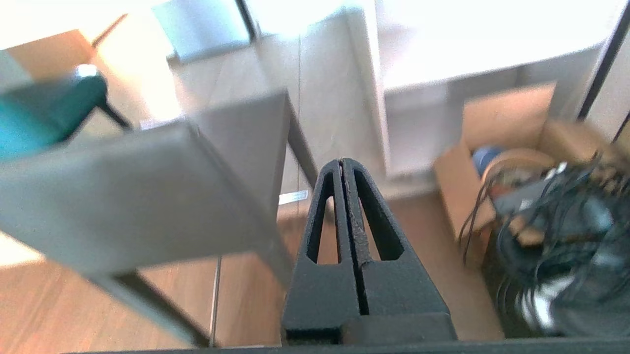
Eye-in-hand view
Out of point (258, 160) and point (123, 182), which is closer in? Point (123, 182).
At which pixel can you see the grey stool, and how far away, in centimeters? (138, 206), 41.2 cm
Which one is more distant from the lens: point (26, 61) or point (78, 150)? Point (26, 61).
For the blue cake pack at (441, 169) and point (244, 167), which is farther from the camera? Blue cake pack not visible.
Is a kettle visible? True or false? False.
